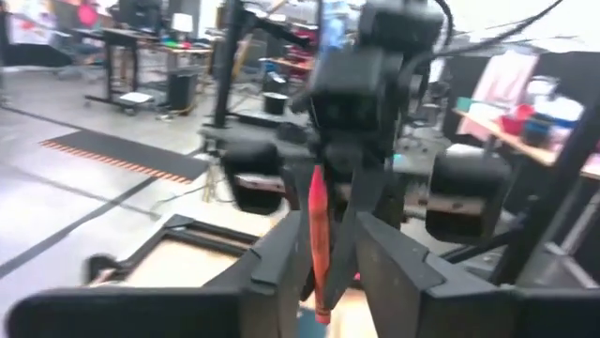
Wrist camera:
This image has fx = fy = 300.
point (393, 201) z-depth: 0.191 m.
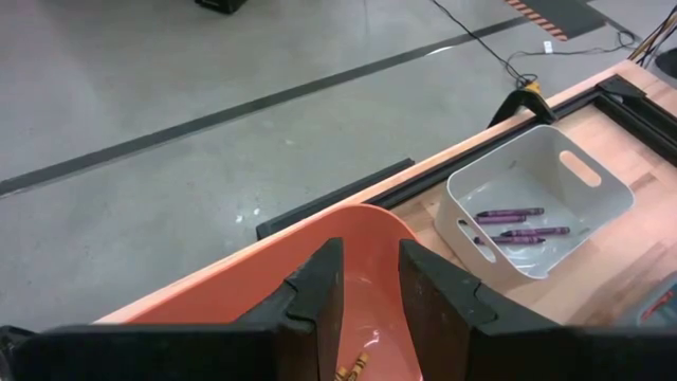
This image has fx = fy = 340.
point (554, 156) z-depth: 0.449 m.
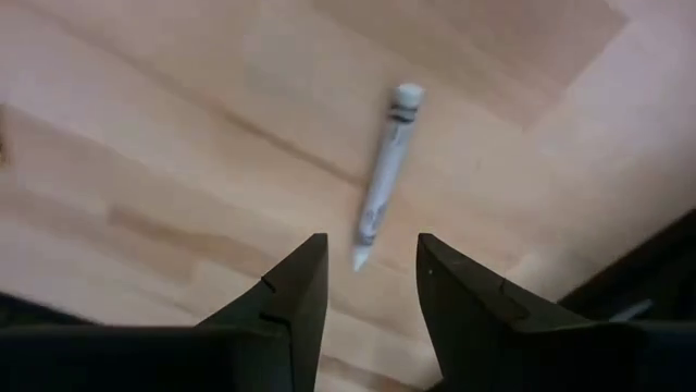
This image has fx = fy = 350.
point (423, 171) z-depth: 0.143 m.
